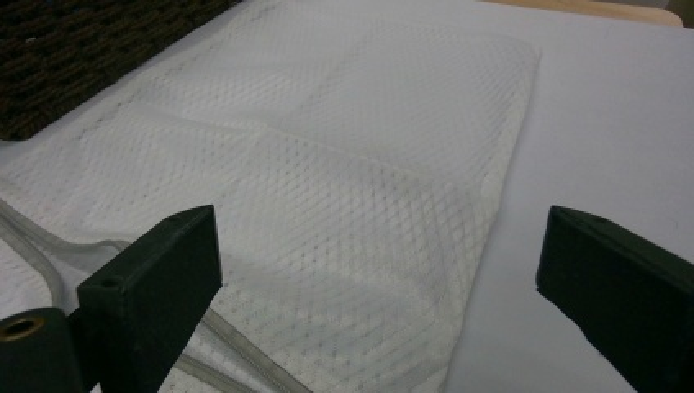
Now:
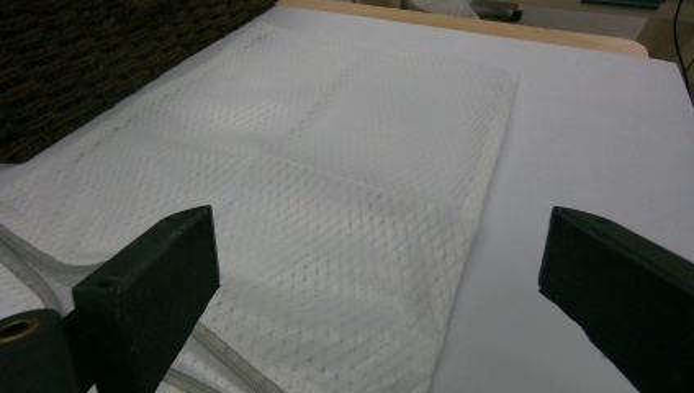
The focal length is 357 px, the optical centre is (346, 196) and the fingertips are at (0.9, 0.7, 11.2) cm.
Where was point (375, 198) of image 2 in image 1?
[389, 177]
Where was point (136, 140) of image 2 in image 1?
[140, 115]
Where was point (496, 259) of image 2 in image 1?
[517, 241]
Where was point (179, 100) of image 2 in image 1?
[183, 74]
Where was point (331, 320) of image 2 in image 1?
[342, 303]
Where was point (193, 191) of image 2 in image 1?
[199, 169]
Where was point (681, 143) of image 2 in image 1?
out of view
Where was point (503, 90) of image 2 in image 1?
[525, 63]
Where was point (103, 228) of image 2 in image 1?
[107, 206]
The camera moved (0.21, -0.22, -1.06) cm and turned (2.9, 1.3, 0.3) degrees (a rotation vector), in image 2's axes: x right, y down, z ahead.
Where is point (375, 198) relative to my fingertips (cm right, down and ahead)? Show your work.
Match in image 1: (389, 177)
Lens distortion: small
Without the rotation = (389, 177) rotated by (-2.9, -1.3, -0.3) degrees = (381, 195)
Parallax in x = 381 - 375 = 6 px, too small to triangulate
Depth by eye ≈ 21.9 cm
Right of the camera = (x - centre x) × depth / focal length = (375 - 346) × 21.9 / 357 = 1.8 cm
Down from the camera = (y - centre y) × depth / focal length = (198 - 196) × 21.9 / 357 = 0.1 cm
Offset = (right, down, depth) - fingertips = (1.8, 0.1, 21.9) - (0.9, 0.7, 11.2) = (0.9, -0.6, 10.7) cm
Would the fingertips close on that exact spot? no
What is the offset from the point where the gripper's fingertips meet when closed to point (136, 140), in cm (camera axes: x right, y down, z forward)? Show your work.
Match in image 1: (140, 115)
Lens distortion: small
Without the rotation = (140, 115) rotated by (-2.9, -1.3, -0.3) degrees = (131, 134)
Parallax in y = 134 - 140 = -6 px, too small to triangulate
Depth by eye ≈ 26.7 cm
Right of the camera = (x - centre x) × depth / focal length = (136 - 346) × 26.7 / 357 = -15.7 cm
Down from the camera = (y - centre y) × depth / focal length = (140 - 196) × 26.7 / 357 = -4.2 cm
Offset = (right, down, depth) - fingertips = (-15.7, -4.2, 26.7) - (0.9, 0.7, 11.2) = (-16.6, -4.9, 15.5) cm
Would the fingertips close on that exact spot? no
